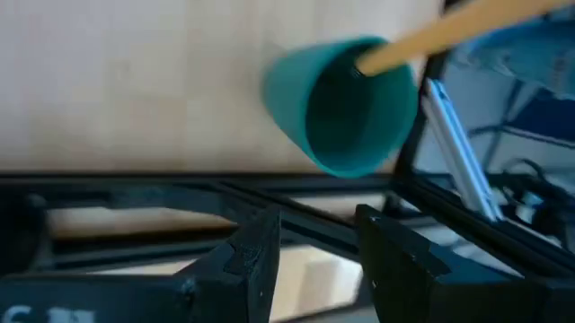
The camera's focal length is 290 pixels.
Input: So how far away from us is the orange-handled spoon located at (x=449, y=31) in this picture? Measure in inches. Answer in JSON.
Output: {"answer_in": 5.4}
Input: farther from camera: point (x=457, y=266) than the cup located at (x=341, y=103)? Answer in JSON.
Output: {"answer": false}
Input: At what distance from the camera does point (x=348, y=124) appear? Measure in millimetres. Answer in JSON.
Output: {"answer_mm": 230}
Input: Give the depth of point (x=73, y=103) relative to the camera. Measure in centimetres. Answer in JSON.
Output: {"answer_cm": 19.8}
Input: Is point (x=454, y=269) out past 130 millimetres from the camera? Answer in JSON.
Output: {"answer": false}
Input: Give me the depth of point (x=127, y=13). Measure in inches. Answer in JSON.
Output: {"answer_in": 7.6}
